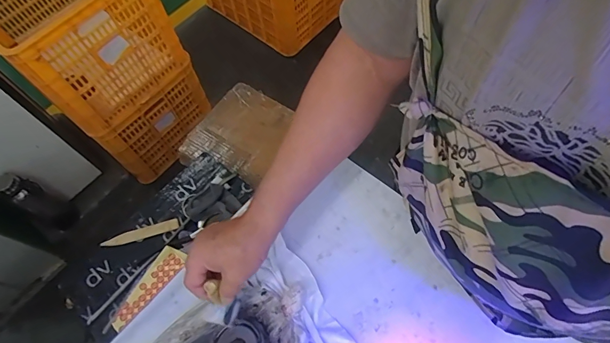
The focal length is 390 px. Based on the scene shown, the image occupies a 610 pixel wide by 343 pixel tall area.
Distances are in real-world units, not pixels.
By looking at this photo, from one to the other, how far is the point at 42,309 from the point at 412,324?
5.006 ft

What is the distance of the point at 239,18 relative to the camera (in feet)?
6.664

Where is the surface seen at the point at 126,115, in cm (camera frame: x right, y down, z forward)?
(-60.2, -18.8, 132.4)

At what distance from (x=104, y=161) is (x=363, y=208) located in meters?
1.277

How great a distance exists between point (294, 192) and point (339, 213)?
204 mm

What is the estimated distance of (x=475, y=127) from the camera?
0.251m

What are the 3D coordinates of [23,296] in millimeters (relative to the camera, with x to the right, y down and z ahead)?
(-1022, 454, 1426)

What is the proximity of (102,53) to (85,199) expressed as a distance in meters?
0.658

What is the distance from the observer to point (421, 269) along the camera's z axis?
1.956 ft

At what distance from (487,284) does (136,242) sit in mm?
655

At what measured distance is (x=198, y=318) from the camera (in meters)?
0.572

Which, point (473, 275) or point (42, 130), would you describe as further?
point (42, 130)

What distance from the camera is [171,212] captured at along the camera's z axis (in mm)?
806

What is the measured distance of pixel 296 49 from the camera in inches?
75.19

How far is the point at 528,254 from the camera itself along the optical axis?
0.866ft

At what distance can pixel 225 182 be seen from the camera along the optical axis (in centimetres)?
80.9

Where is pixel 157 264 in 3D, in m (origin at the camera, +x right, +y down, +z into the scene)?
(-0.275, 0.175, 0.732)

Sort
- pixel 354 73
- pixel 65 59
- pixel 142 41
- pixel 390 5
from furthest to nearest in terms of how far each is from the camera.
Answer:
pixel 142 41
pixel 65 59
pixel 354 73
pixel 390 5

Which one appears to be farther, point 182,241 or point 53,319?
point 53,319

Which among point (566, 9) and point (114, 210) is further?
point (114, 210)

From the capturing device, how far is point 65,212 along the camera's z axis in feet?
4.821

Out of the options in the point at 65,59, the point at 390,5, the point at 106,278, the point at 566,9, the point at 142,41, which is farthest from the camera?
the point at 142,41

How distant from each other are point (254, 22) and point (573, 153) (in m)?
1.972
